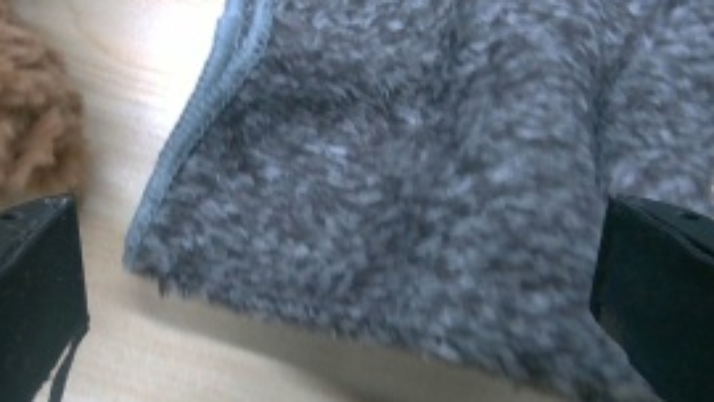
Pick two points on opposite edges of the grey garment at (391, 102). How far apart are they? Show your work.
Actual span ≈ 13.1 cm
Endpoints: (216, 53), (712, 194)
Span in pixels = √((712 - 216)² + (194 - 53)²) = 516 px
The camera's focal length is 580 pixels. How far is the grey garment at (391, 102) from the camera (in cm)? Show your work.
Depth = focal length · actual span / span in pixels = 580 · 13.1 / 516 = 14.7 cm
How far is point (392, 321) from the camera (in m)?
0.118
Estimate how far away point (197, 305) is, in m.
0.147
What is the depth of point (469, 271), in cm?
11.8
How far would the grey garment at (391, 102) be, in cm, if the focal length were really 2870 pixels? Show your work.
Depth = focal length · actual span / span in pixels = 2870 · 13.1 / 516 = 72.9 cm
